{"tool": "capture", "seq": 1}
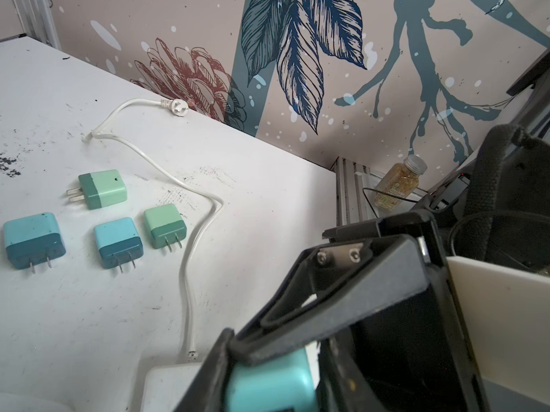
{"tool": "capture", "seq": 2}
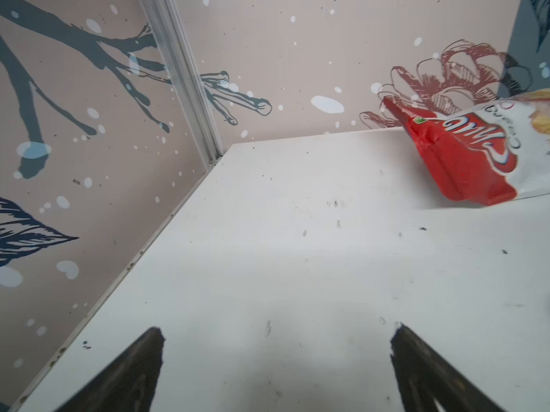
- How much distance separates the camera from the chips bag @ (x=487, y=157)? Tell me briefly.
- I'd estimate 23.2 cm.
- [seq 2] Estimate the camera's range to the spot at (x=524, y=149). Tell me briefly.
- The camera is 24.9 cm from the spot at (x=524, y=149).
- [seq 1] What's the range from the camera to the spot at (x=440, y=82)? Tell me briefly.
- Depth: 45.3 cm.
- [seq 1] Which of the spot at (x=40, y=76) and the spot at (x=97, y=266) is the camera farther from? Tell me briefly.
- The spot at (x=40, y=76) is further away.
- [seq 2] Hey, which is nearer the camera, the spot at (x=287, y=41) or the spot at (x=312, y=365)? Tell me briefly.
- It's the spot at (x=312, y=365).
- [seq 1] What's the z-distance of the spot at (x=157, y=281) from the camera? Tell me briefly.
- Roughly 28.7 cm from the viewpoint.
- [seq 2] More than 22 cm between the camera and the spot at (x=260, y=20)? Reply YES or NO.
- YES
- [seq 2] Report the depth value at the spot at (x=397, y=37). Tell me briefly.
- The camera is 38.6 cm from the spot at (x=397, y=37).
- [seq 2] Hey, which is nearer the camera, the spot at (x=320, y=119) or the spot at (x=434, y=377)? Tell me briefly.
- The spot at (x=434, y=377) is closer to the camera.
